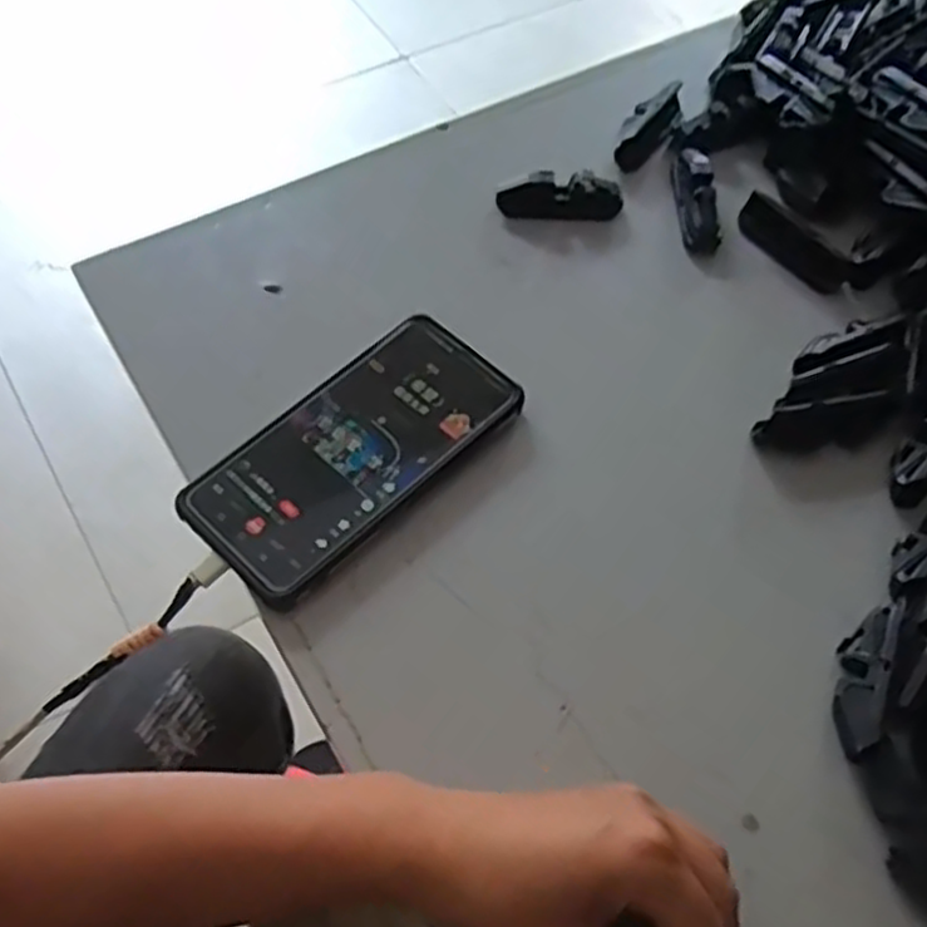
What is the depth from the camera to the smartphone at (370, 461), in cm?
42.3
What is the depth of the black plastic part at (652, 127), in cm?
52.2
